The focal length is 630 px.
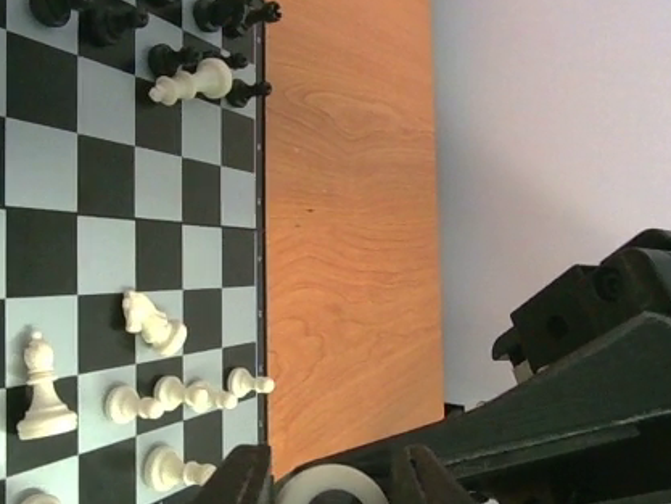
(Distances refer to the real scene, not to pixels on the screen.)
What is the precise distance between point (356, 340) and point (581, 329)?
1.208ft

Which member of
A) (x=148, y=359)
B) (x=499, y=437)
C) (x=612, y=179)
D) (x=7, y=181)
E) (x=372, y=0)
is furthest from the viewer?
(x=612, y=179)

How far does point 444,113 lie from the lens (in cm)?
77.5

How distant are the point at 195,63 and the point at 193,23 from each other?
24 millimetres

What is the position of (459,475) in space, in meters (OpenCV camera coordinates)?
(0.021, 0.037, 0.104)

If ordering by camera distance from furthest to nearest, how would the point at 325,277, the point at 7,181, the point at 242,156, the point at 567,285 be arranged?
the point at 325,277, the point at 242,156, the point at 7,181, the point at 567,285

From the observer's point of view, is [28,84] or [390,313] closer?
[28,84]

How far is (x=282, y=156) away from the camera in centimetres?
42.1

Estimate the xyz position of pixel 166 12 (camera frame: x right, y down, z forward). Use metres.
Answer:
(-0.081, -0.114, 0.298)

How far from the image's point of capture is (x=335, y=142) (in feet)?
1.61

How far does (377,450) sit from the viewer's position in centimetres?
10.1

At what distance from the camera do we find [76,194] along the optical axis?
0.25 m

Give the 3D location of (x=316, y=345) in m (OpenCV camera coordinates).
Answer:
(-0.014, 0.068, 0.459)

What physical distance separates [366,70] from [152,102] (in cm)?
29.3

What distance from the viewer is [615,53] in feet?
2.27

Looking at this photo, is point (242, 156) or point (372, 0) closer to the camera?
point (242, 156)

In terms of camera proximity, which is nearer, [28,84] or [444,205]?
[28,84]

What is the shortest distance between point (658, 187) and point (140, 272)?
59.5cm

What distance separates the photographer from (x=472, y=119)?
761 mm

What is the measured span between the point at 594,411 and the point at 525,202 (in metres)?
0.66

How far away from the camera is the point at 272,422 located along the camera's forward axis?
1.328 feet

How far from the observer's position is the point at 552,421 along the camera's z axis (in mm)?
107
